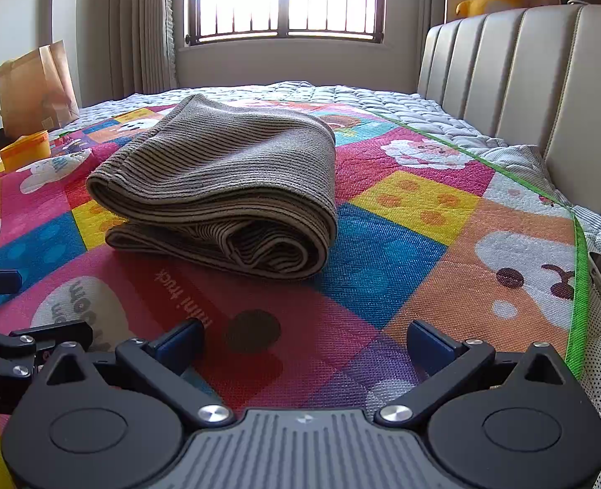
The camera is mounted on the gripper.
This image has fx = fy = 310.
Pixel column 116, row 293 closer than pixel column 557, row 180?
Yes.
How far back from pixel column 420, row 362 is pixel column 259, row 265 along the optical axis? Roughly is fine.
Around 5 cm, I think.
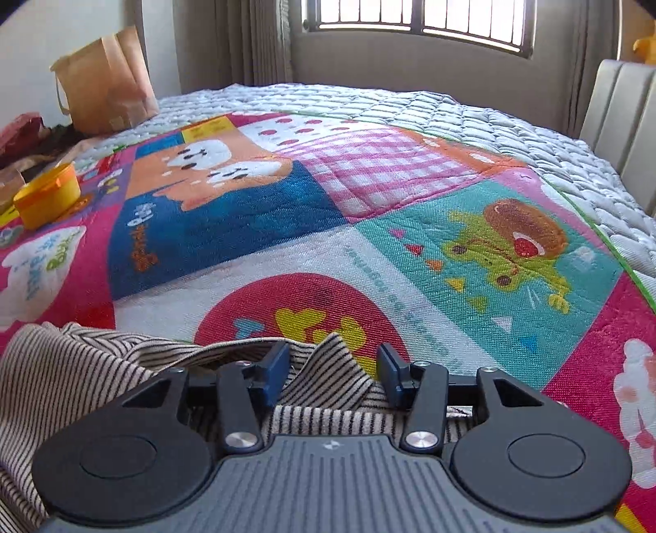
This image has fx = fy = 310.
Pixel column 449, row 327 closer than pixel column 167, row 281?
Yes.
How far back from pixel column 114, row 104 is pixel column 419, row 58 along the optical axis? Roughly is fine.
Around 72 cm, I think.
